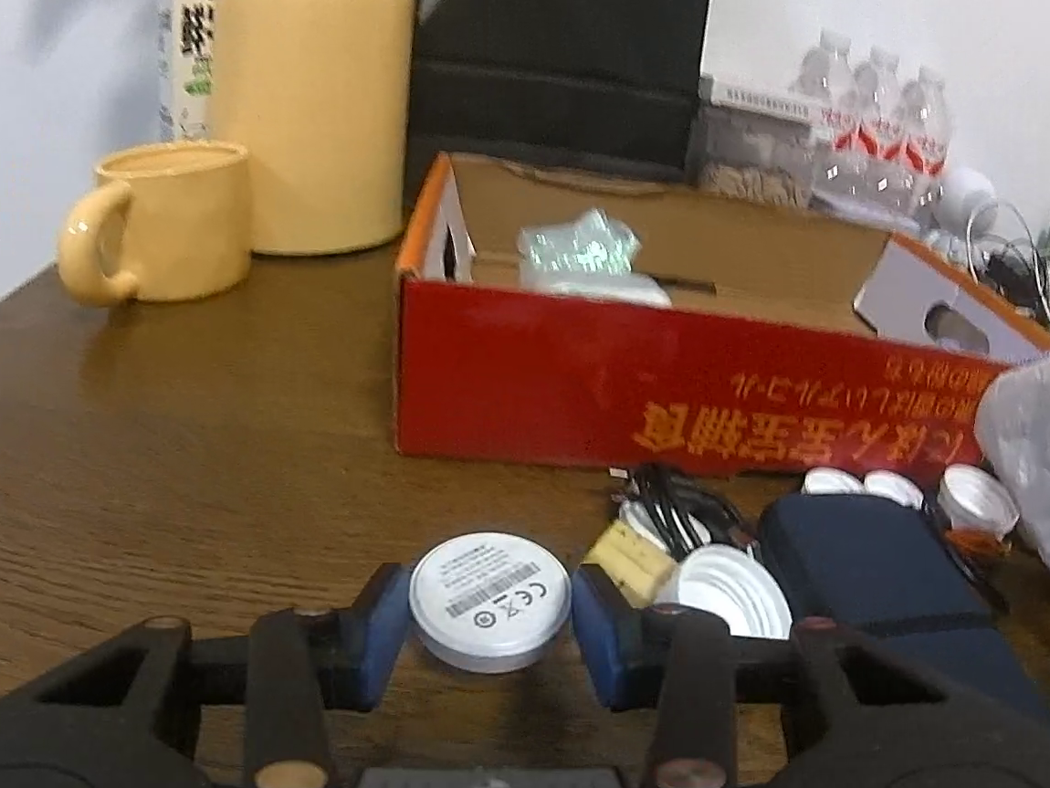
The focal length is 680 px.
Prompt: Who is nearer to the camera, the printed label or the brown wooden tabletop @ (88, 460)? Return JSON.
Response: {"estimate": "printed label"}

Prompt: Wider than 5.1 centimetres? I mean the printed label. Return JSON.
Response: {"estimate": false}

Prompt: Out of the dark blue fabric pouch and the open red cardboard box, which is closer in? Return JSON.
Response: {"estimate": "dark blue fabric pouch"}

